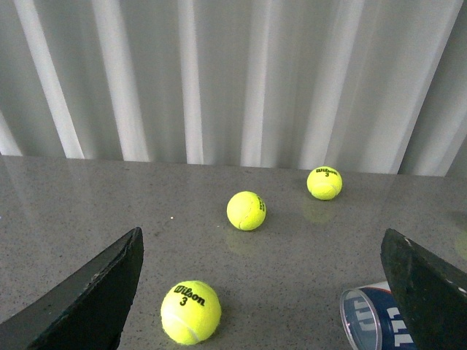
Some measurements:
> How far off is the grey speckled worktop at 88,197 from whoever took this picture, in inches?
22.3 inches
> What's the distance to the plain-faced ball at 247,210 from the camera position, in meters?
0.481 meters
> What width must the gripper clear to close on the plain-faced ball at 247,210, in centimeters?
6.7 centimeters
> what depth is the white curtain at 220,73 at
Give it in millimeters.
609 millimeters
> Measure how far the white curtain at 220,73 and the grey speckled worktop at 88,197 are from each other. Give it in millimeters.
366 millimeters
